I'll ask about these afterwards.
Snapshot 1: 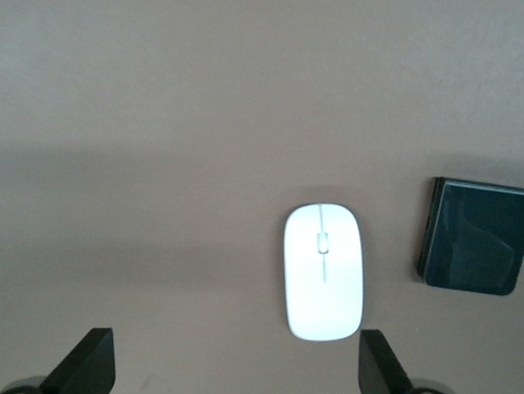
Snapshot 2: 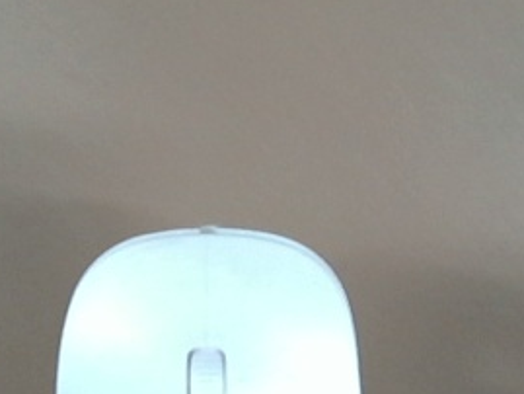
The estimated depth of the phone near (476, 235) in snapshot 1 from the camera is 316 mm.
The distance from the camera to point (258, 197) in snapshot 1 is 326 mm.
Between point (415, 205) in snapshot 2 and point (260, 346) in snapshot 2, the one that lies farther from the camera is point (415, 205) in snapshot 2.
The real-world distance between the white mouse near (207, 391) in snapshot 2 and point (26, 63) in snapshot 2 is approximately 159 mm.
